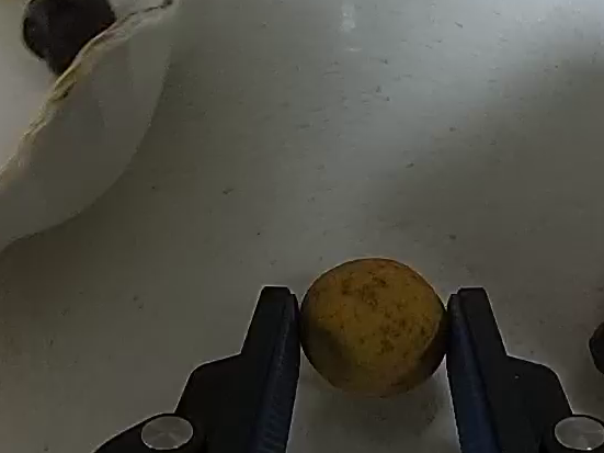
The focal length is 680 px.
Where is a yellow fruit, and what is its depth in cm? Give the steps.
Location: (369, 318)
Edges: (373, 258), (373, 396)
Apparent size = 396 - 258 = 138 px
Physical size ≈ 2.5 cm
Depth = focal length * physical size / apparent size = 680 * 2.5 / 138 = 12.3 cm
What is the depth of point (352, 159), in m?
0.174
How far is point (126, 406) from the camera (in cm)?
13.3
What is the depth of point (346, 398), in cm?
13.4
